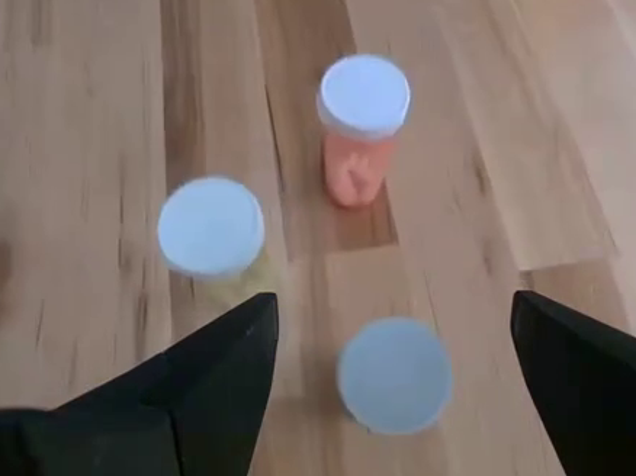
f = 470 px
If I'm looking into the lens and want the yellowish bottle at (215, 240) moved next to the orange bottle at (359, 132), do I move it to my right or left?
Answer:
Left.
If the robot's rightward approach in the camera view was meant to end in line with the yellowish bottle at (215, 240), which error did it make, stopped short or overshot?
Answer:
Overshot.
A scan reads the image's pixels row by row starting from the bottom. Which does it reach first, the yellowish bottle at (215, 240) or the orange bottle at (359, 132)?
Answer:
The yellowish bottle.
If the picture loses rows of pixels from its top, does the orange bottle at (359, 132) outlast the yellowish bottle at (215, 240)?
Answer:
No.
